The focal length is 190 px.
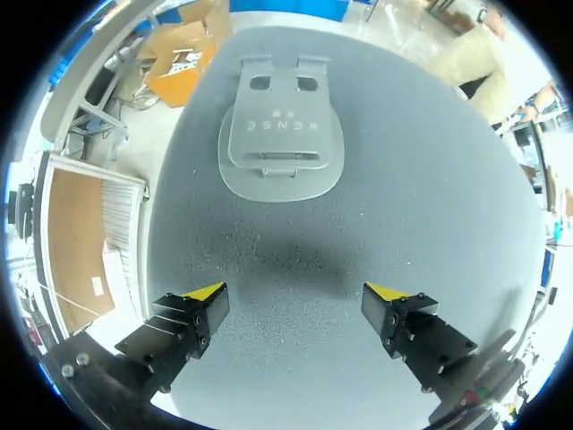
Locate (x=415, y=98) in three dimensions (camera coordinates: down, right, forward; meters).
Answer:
(-0.124, 0.121, 0.129)

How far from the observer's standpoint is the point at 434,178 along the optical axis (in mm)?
129

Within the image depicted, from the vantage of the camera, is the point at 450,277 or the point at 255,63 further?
the point at 450,277

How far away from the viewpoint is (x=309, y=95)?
100 millimetres

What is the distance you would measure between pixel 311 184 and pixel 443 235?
127 mm

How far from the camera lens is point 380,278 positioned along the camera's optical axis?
12.5 centimetres

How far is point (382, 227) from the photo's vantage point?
12.5cm

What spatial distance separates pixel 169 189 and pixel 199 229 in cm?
3.9

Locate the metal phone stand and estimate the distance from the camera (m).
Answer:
(282, 144), 0.097 m

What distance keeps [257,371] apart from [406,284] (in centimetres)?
14.1

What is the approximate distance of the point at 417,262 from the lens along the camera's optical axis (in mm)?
127

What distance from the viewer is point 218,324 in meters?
0.091

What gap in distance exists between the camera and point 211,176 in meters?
0.116

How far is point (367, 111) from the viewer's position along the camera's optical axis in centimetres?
12.4

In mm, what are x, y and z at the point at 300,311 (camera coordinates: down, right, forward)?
(62, 4, 120)

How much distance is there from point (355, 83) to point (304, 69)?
5.4 cm
